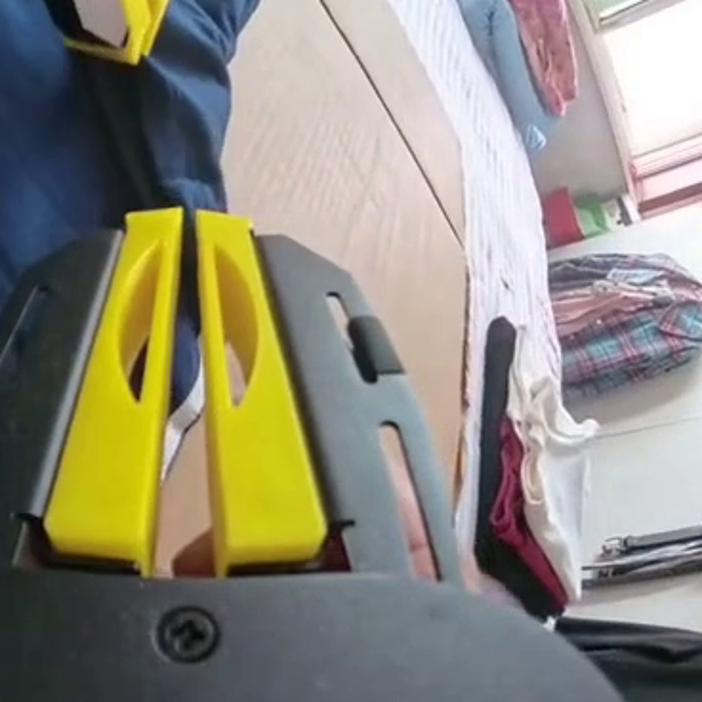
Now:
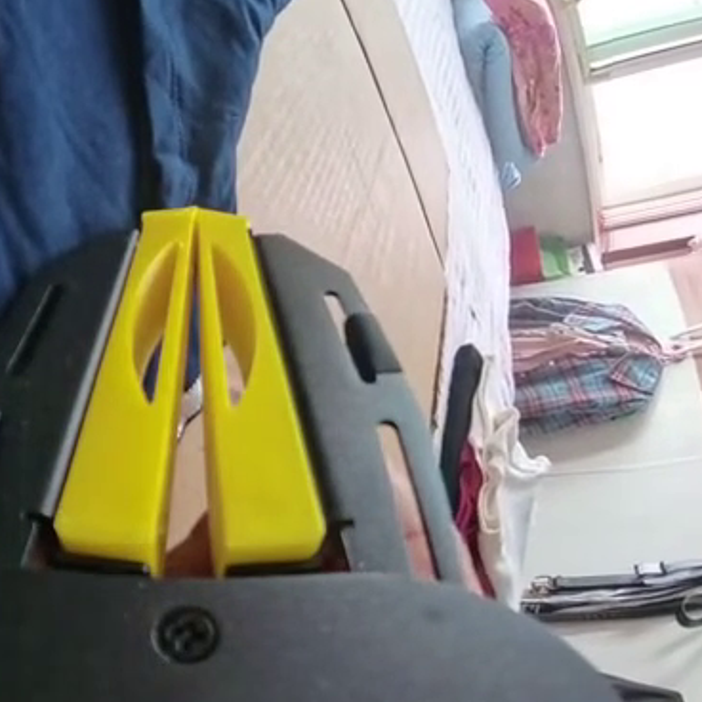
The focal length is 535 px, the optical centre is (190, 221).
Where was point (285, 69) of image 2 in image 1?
[261, 81]
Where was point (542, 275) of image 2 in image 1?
[580, 234]
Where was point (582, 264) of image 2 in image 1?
[619, 217]
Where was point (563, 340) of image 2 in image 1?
[608, 297]
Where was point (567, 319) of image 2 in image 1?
[610, 275]
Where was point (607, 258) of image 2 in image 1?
[644, 207]
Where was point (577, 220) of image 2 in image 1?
[608, 173]
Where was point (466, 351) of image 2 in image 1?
[498, 324]
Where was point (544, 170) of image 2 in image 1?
[567, 128]
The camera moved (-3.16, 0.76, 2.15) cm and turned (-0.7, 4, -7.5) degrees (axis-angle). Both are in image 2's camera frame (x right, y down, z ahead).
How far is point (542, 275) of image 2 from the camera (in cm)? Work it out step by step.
Match in image 1: (580, 234)
Lens distortion: too large to triangulate
Depth: about 269.1 cm
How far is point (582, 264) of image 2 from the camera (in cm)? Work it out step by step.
Match in image 1: (619, 217)
Lens distortion: too large to triangulate
Depth: about 270.9 cm
